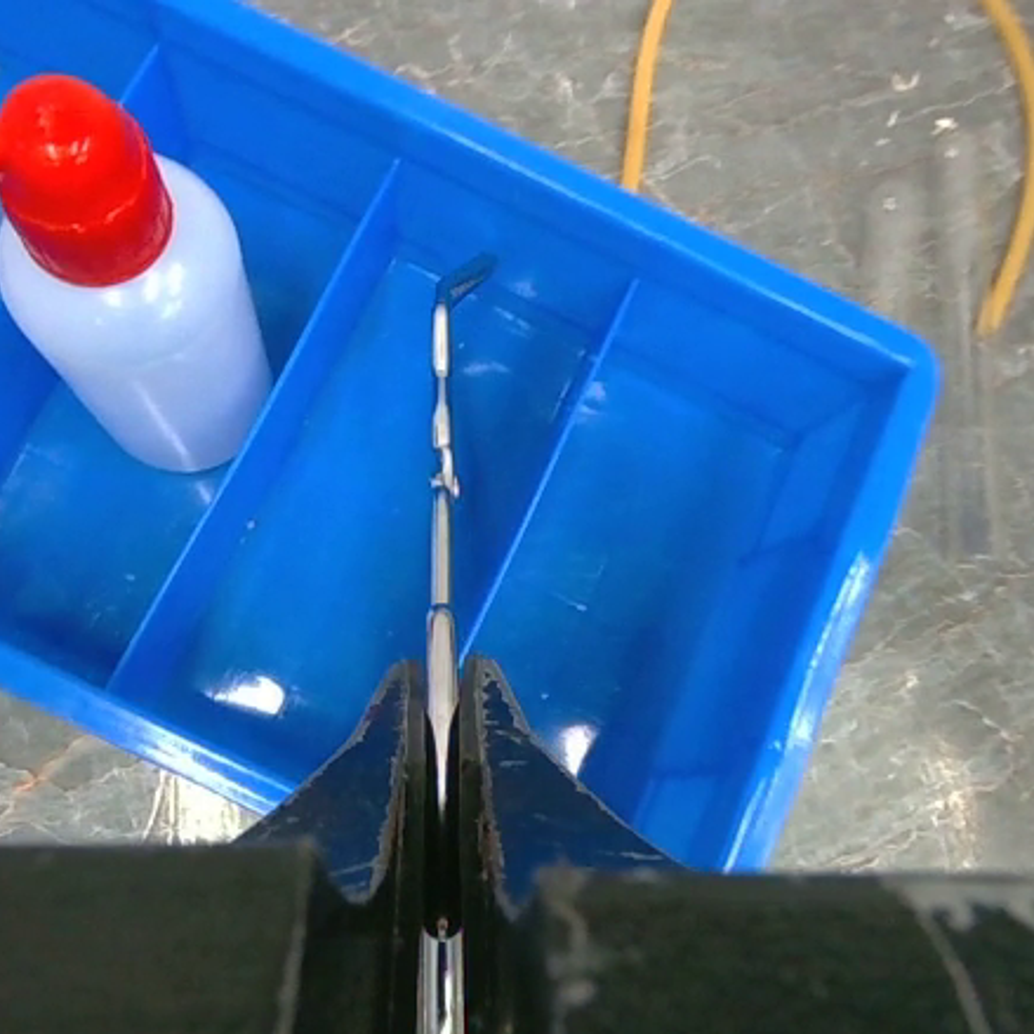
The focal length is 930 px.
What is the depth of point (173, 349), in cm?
23.2
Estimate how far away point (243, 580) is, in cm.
31.1
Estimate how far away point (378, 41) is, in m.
0.359
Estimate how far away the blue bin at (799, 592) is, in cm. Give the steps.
True size ≈ 19.6 cm
Edges: (94, 733), (403, 82)
Size in the image = √((403 - 94)² + (733 - 82)²) = 721 px
Distance from the camera = focal length · true size / size in the image = 930 · 19.6 / 721 = 25.3 cm
